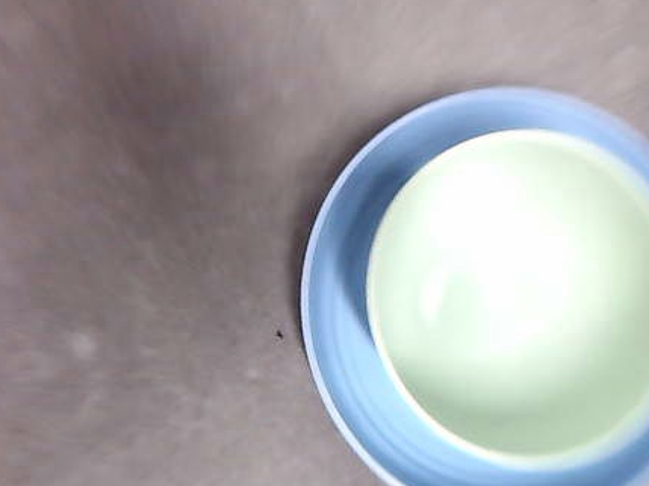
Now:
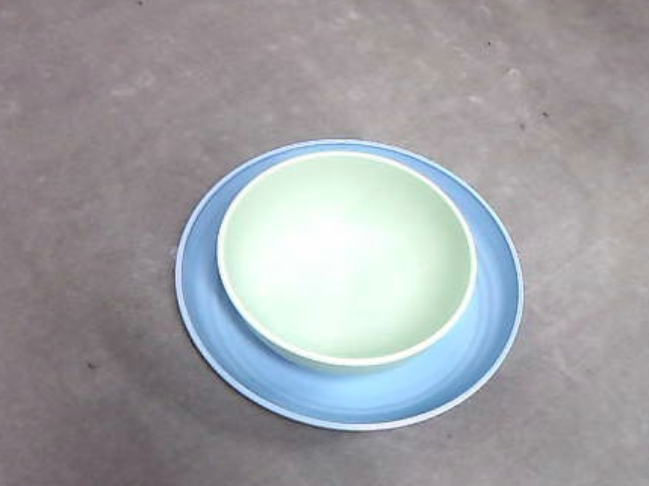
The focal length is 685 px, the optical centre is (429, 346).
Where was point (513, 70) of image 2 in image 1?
[617, 60]
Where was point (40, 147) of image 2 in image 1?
out of view
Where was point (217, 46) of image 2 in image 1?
out of view
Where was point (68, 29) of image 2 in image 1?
out of view
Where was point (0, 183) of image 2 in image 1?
out of view
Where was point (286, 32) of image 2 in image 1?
out of view
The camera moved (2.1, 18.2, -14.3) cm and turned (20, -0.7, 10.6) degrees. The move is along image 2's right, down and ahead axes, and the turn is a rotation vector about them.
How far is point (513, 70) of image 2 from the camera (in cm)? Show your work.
Same point in image 1: (617, 60)
Lens distortion: small
Corrected for the turn = (617, 60) rotated by (-20, 0.7, -10.6) degrees = (580, 285)
Disparity in y = 285 - 70 = 215 px
Pixels from centre = 285 - 346 = -61 px
Depth = (focal length * move down - pixels from centre * move ahead) / disparity = (685 * 18.2 - (-61) * (-14.3)) / 215 = (12467 - 872.3) / 215 = 11594.7 / 215 = 53.9 cm
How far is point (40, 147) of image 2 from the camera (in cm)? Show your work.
Same point in image 1: out of view, so can't triangulate
Depth ~ 43.3 cm
